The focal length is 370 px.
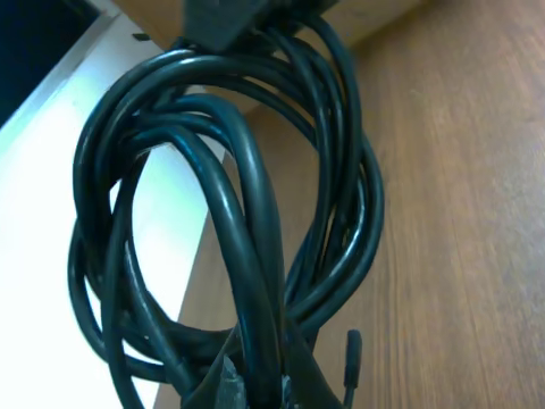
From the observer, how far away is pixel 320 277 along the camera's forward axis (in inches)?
5.19

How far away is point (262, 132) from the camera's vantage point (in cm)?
87.7

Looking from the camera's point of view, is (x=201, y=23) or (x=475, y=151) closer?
(x=201, y=23)

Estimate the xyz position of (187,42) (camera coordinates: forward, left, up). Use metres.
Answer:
(0.129, 0.029, 0.057)

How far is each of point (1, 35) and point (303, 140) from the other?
2.436 ft

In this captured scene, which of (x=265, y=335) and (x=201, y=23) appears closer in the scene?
(x=265, y=335)

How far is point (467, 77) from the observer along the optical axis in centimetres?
53.4

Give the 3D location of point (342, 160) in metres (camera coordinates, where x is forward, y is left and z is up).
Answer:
(0.136, -0.026, 0.016)

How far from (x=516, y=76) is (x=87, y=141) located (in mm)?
539

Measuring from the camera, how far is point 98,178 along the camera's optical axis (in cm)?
12.8

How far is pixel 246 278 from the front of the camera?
0.257 ft

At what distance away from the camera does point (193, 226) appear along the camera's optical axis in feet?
2.555

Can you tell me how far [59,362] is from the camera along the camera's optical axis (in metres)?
0.508

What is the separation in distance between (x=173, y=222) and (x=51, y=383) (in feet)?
1.112

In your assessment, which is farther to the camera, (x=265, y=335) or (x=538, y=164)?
(x=538, y=164)

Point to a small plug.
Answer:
(351,348)

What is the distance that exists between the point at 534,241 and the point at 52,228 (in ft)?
2.048

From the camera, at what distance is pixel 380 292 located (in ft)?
1.419
